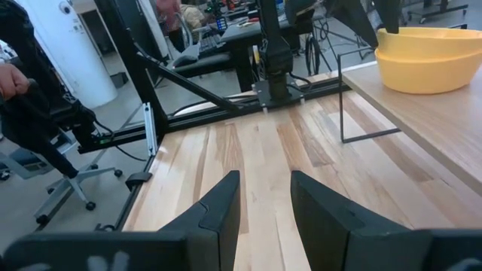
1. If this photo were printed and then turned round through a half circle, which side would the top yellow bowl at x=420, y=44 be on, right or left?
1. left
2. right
1
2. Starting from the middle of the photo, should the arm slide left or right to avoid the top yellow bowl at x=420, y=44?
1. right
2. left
2
